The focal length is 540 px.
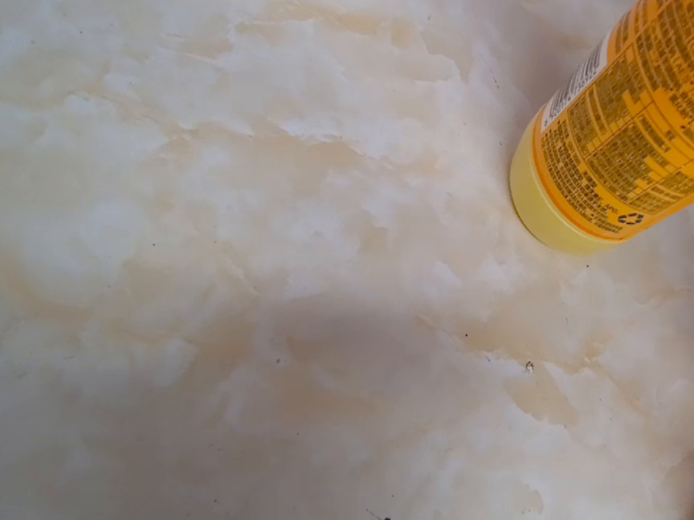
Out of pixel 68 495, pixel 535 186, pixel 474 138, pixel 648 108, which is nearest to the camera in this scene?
pixel 648 108

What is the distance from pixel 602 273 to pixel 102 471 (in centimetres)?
16.1

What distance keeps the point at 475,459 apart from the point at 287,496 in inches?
2.12

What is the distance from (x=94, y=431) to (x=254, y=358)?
1.47 inches

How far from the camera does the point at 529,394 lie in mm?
166

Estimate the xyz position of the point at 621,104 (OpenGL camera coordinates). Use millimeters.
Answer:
(70, 38, -125)

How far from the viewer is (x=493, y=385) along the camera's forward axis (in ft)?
0.543

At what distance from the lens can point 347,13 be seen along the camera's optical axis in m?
0.196

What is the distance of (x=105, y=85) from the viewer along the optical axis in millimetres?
172

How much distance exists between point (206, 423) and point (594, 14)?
0.716 ft

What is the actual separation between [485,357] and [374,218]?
5.5 cm

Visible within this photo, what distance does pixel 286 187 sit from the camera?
0.173 m

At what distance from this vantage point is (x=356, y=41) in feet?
0.635

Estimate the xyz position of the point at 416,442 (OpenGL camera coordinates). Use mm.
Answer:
(21, -50, -156)

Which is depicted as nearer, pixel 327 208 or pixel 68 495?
pixel 68 495

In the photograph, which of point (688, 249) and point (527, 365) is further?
point (688, 249)

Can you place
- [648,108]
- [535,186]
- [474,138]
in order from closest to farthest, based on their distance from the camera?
[648,108] < [535,186] < [474,138]

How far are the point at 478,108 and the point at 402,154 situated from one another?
3.7 cm

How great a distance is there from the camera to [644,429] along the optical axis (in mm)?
170

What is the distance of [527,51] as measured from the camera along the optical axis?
0.209 m

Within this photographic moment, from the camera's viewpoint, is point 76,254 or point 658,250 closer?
point 76,254

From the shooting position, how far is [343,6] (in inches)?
7.74

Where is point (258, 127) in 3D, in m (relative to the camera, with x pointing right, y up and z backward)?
(-0.024, 0.038, -0.177)
